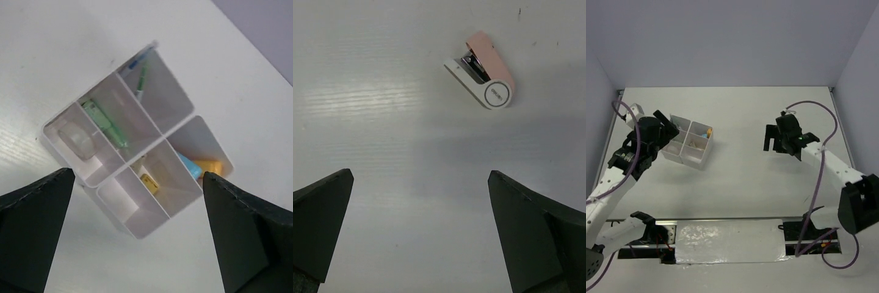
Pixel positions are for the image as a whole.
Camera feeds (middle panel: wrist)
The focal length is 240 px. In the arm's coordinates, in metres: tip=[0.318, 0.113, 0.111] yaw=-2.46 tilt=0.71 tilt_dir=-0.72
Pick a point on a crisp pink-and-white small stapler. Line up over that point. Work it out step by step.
Crisp pink-and-white small stapler: at (481, 80)
Going straight down, the gripper lands at: (436, 147)
Offset right in the image ≈ 0.041 m
Offset up in the image ≈ 0.065 m
Image right, in the arm's axes = (cos(yaw), sin(yaw)) = (cos(-2.46), sin(-2.46)) = (-0.777, -0.630)
Image up, in the arm's axes = (-sin(yaw), cos(yaw)) = (0.630, -0.777)
Move = offset right × image right + offset up × image up = 0.041 × (-0.777, -0.630) + 0.065 × (0.630, -0.777) = (0.009, -0.076) m
Target = tip + move = (0.318, 0.113) + (0.009, -0.076) = (0.327, 0.037) m
Length of the move = √(0.009² + (-0.076)²) = 0.077 m
Lined up before moving (within 0.02 m)? 0.077 ≥ 0.02, so no
